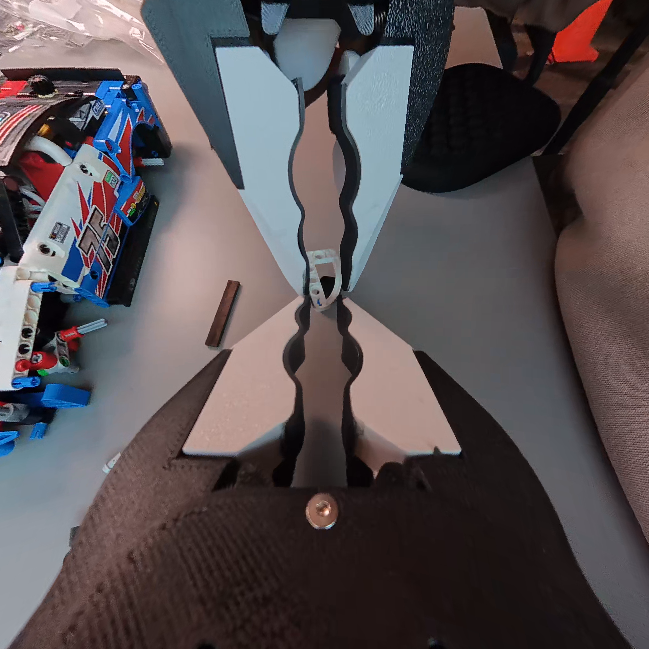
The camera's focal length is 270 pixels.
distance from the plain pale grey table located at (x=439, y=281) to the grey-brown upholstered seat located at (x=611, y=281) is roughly 8 cm
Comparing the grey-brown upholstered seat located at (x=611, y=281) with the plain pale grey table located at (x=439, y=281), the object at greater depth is the plain pale grey table.
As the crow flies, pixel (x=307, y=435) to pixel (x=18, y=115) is 24 cm.
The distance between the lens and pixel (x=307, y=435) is 15 cm.
